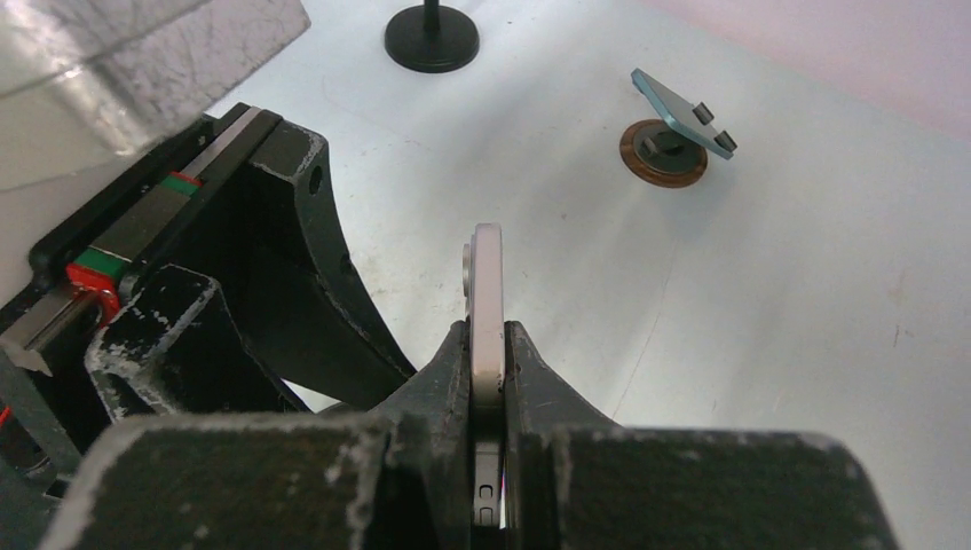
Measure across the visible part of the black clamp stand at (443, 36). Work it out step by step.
Real size ~ 10.9 cm
Opposite edges: (385, 36), (478, 36)
Apparent size = 478 - 385 = 93 px
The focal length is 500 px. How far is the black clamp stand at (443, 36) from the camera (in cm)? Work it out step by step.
Distance = focal length * real size / apparent size = 500 * 10.9 / 93 = 58.6 cm
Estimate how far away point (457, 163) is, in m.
0.501
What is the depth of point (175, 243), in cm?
9.5
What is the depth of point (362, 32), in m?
0.594
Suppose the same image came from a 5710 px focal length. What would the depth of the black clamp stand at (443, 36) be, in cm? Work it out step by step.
Distance = focal length * real size / apparent size = 5710 * 10.9 / 93 = 669.2 cm
